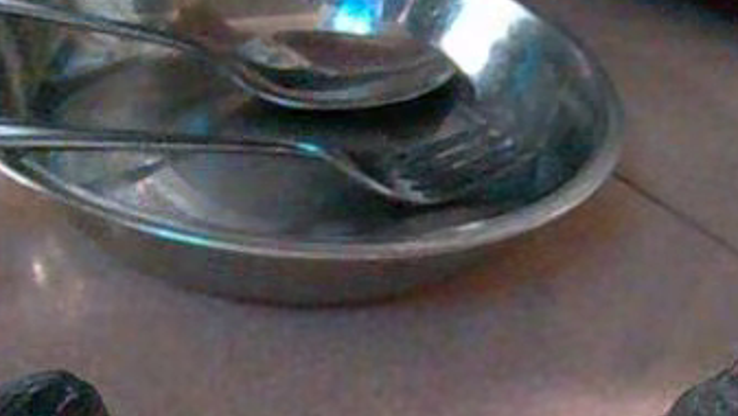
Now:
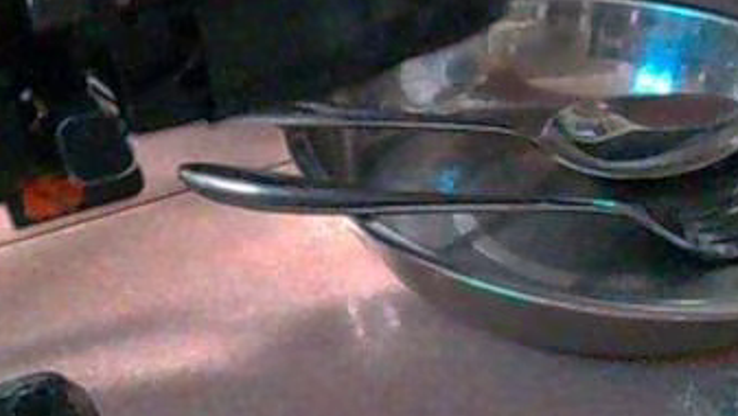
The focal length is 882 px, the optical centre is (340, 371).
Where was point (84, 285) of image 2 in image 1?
out of view
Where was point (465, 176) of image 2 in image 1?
[156, 116]
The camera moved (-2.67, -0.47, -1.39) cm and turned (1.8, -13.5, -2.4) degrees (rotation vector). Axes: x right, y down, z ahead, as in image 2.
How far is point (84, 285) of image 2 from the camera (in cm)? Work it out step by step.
Same point in image 1: out of view, so can't triangulate
Depth by eye: about 23.7 cm
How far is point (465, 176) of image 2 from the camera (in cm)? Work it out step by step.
Same point in image 1: (156, 116)
Lens distortion: small
Without the rotation = (156, 116) rotated by (-1.8, 13.5, 2.4) degrees = (377, 147)
Disparity in x = 377 - 465 = -88 px
Pixels from centre = 377 - 340 = 37 px
Depth = (focal length * move right - pixels from centre * move ahead) / disparity = (882 * (-2.67) - 37 * (-1.39)) / (-88) = (-2354.94 - (-51.43)) / (-88) = -2303.51 / (-88) = 26.2 cm
